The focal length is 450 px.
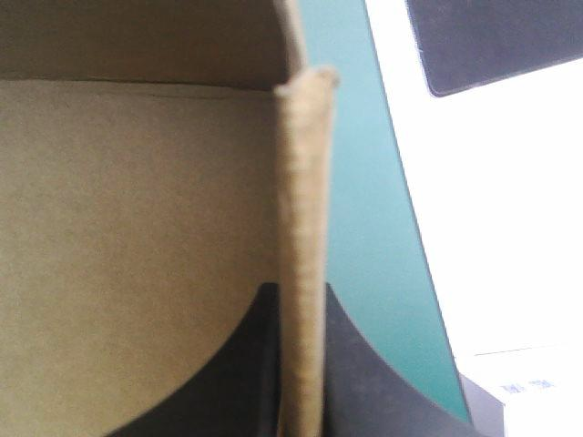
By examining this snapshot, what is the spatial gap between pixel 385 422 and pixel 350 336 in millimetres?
28

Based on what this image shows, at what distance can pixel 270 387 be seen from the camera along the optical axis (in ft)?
0.248

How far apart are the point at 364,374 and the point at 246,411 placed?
0.023 m

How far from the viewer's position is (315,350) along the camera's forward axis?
0.292 ft

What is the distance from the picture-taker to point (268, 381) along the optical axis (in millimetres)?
76

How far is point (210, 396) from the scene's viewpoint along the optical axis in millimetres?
69

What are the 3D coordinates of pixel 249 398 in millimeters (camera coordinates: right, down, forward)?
(-6, 30, 69)

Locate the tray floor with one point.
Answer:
[137, 228]

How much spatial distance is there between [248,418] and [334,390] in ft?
0.052

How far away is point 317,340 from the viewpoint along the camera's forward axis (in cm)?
9.0

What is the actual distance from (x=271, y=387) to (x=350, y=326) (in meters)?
0.025

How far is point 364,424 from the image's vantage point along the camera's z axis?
0.202 feet

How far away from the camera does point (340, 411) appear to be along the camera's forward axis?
6.6 centimetres

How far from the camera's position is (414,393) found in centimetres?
7.2

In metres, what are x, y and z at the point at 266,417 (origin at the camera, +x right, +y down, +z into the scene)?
(-0.003, 0.032, 0.065)
